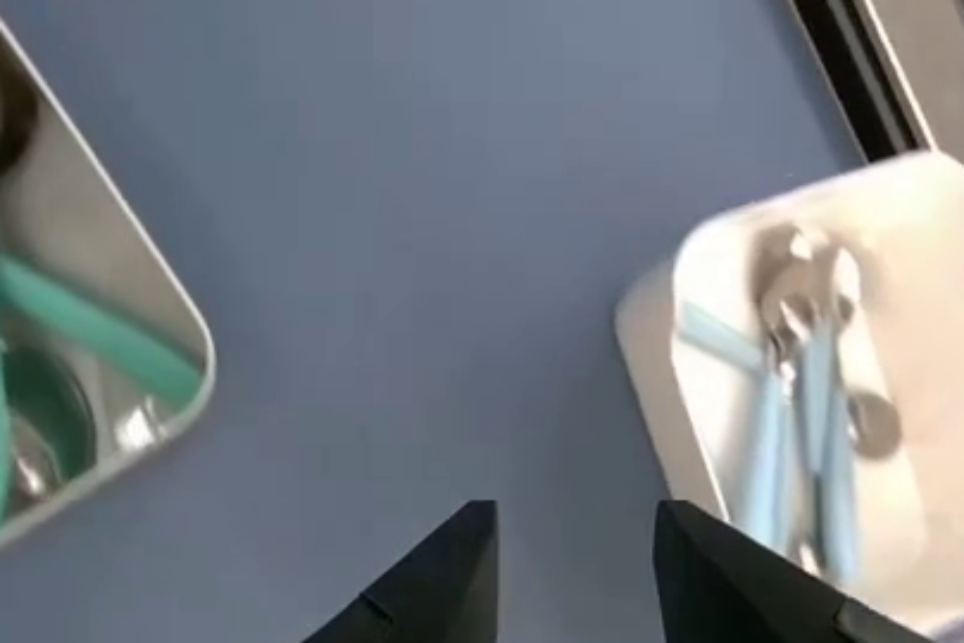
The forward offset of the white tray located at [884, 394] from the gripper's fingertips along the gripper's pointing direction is 10.3 in.
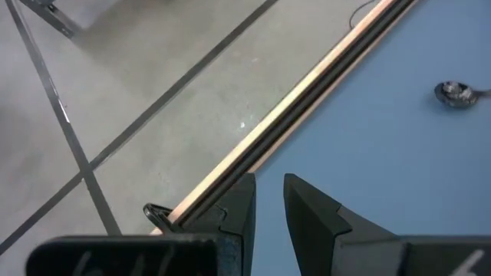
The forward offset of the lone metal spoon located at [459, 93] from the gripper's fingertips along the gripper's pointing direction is 8.4 in.
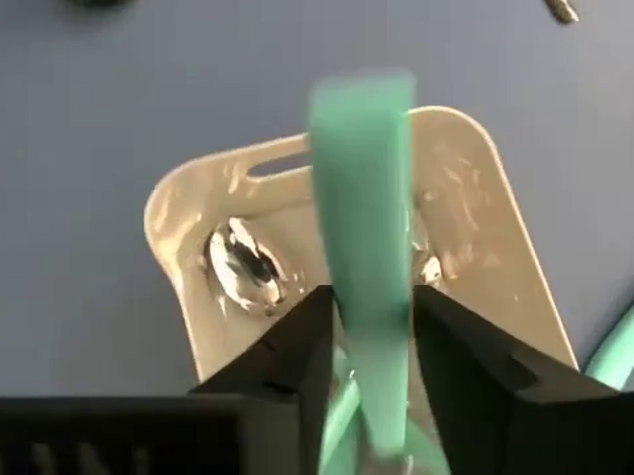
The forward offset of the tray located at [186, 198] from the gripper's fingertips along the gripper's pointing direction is 2.5 in.
